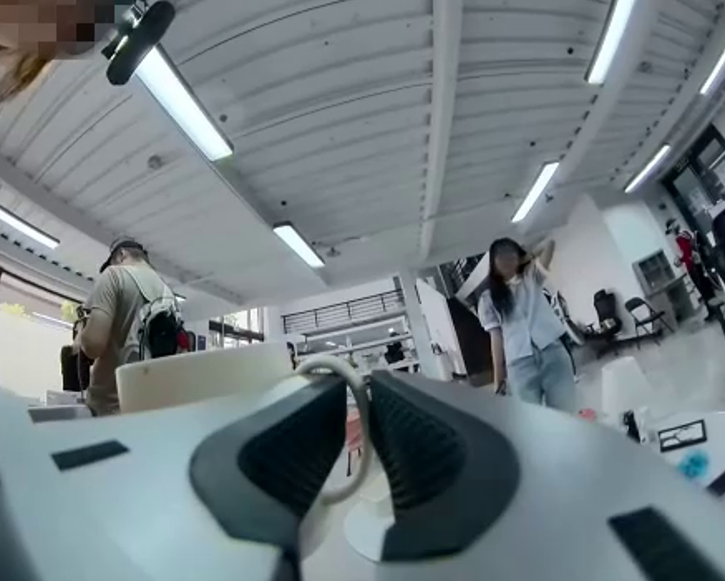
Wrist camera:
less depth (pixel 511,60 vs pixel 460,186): pixel 511,60
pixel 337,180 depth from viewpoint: 2.44 meters
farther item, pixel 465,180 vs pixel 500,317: pixel 465,180
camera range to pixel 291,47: 1.11 meters
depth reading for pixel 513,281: 1.42 meters
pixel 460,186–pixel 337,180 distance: 1.63 meters
